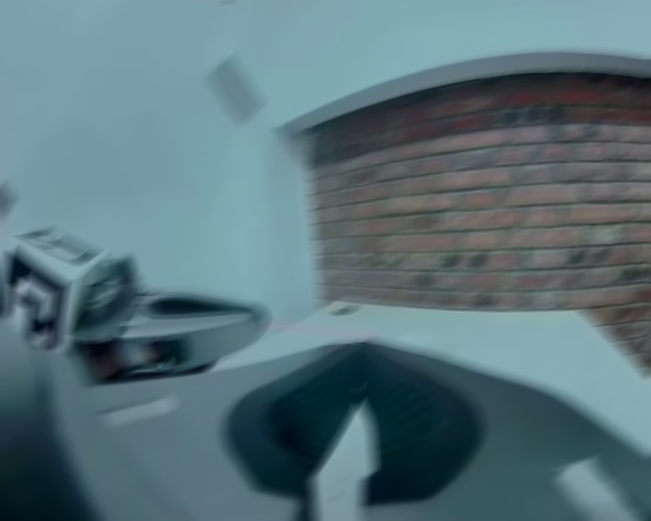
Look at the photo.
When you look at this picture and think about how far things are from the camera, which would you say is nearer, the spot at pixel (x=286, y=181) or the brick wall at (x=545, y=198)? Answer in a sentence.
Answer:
Of the spot at pixel (x=286, y=181) and the brick wall at (x=545, y=198), the lower depth value goes to the brick wall at (x=545, y=198).
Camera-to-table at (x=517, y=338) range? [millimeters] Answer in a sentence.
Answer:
The estimated depth of the table at (x=517, y=338) from the camera is 337 mm.
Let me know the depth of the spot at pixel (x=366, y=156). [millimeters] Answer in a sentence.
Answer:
From where the picture was taken, the spot at pixel (x=366, y=156) is about 663 mm away.
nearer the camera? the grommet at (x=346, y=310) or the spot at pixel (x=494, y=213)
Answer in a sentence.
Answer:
Weighing the grommet at (x=346, y=310) against the spot at pixel (x=494, y=213) for camera distance, the nearer is the spot at pixel (x=494, y=213).
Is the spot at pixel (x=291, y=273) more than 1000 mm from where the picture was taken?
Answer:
no
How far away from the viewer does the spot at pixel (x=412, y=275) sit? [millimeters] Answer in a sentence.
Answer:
The spot at pixel (x=412, y=275) sits 626 mm from the camera.
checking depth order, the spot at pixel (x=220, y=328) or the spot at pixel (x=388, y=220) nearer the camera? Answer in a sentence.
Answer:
For the spot at pixel (x=220, y=328) versus the spot at pixel (x=388, y=220), closer to the camera is the spot at pixel (x=220, y=328).
